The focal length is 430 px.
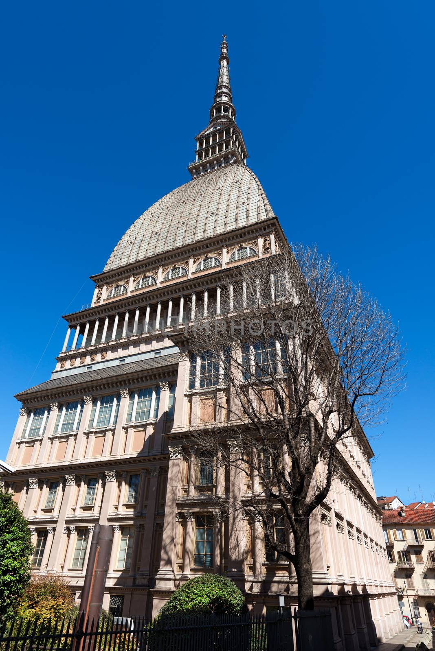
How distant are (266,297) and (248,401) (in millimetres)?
5437

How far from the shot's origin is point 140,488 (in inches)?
1278

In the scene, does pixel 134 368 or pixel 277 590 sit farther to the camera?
pixel 134 368

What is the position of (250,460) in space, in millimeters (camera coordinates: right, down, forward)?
(1862, 7575, 23984)

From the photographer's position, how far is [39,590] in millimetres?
25000

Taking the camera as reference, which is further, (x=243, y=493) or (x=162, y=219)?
(x=162, y=219)

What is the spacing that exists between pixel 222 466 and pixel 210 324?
8089 mm

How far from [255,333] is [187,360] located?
994cm

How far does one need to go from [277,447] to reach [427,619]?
6708 centimetres

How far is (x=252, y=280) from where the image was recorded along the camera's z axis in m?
25.5

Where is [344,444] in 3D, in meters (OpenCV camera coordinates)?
(6.38, 5.95, 21.42)

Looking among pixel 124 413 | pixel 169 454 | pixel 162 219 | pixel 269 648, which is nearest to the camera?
pixel 269 648

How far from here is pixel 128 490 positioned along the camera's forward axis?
33375mm

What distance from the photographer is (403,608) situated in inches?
2667

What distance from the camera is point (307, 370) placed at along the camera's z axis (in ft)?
61.7

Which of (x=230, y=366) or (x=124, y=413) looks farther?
(x=124, y=413)

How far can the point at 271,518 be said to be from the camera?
75.7ft

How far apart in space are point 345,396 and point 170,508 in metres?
14.6

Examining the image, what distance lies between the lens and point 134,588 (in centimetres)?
2861

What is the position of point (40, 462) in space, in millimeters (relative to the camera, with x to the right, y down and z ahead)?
(-15952, 12383, 38625)

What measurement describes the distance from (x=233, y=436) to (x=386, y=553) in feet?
164

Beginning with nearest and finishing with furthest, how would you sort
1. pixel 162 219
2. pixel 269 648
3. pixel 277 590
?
pixel 269 648 → pixel 277 590 → pixel 162 219

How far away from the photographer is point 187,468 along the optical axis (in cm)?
2741
